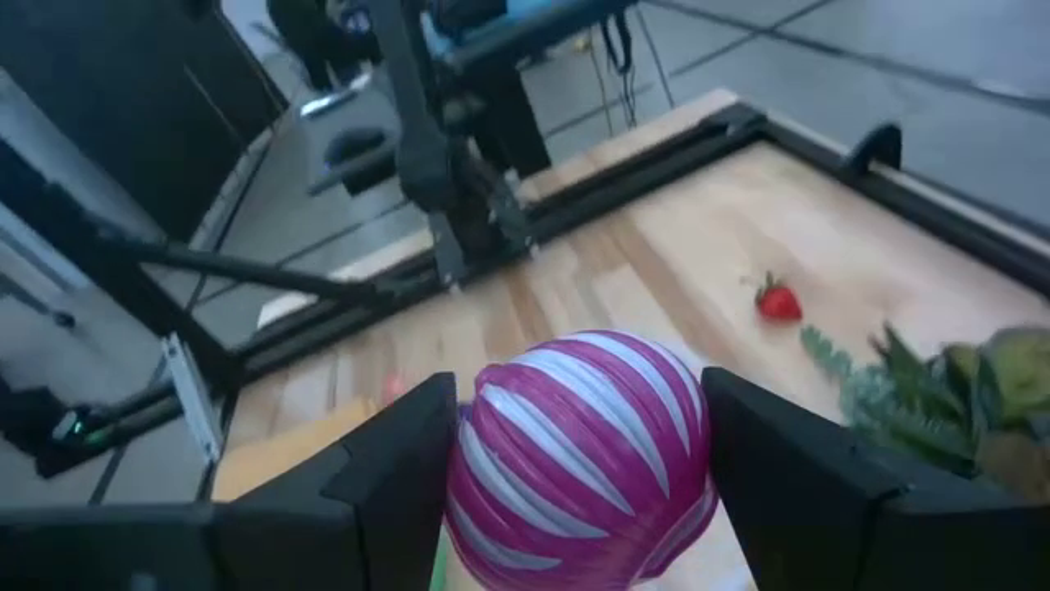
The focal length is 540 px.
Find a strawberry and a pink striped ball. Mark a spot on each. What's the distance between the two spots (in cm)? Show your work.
Strawberry: pixel (778, 306), depth ~ 43.3 cm
Pink striped ball: pixel (584, 498), depth ~ 7.8 cm
Difference across the image ~ 19.7 cm
Depth difference = 43.3 - 7.8 = 35.5 cm
Distance = sqrt(difference across the image**2 + depth difference**2) = sqrt(19.7**2 + 35.5**2) = 40.6 cm
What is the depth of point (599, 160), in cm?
74.6
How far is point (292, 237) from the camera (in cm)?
328.2
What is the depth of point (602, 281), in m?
0.566
